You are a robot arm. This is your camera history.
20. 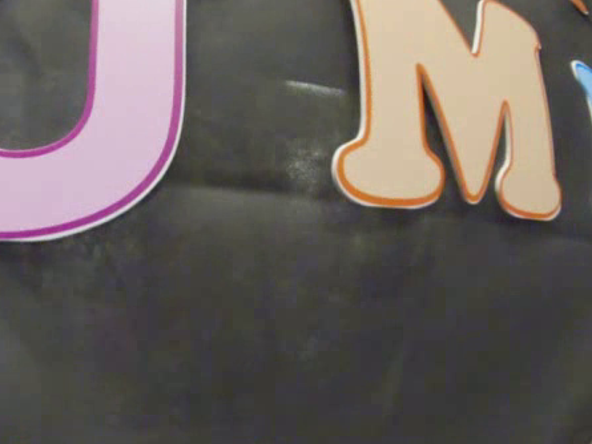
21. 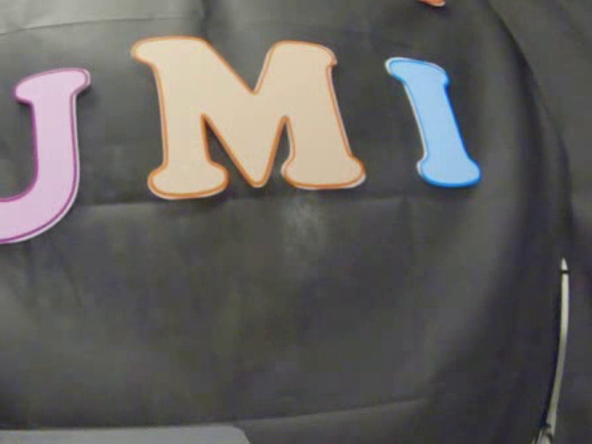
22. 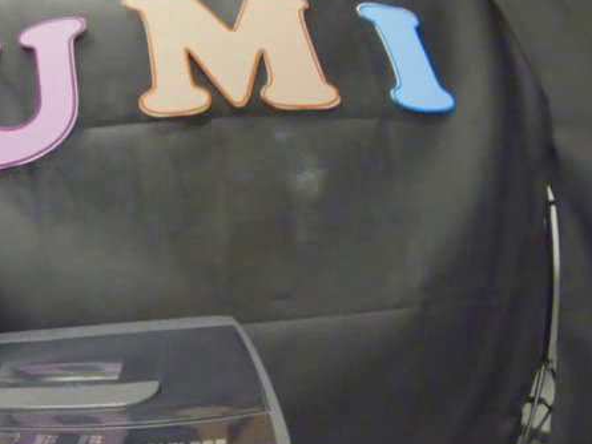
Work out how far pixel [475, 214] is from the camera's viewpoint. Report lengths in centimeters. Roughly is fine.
79 cm
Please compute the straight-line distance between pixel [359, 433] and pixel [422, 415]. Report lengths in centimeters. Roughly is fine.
14 cm
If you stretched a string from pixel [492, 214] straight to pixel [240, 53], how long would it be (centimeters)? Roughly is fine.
56 cm
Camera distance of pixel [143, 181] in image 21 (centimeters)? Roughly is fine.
56 cm
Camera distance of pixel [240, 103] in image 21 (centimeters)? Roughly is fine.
61 cm
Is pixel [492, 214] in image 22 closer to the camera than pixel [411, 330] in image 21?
no
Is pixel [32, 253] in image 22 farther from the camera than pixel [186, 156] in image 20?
yes
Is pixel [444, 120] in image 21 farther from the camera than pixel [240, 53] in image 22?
yes
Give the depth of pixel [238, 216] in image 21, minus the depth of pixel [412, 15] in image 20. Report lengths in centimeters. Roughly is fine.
27 cm
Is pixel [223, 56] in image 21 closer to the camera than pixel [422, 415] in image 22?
yes
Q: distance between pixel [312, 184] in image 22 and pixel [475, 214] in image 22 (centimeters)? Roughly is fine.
34 cm
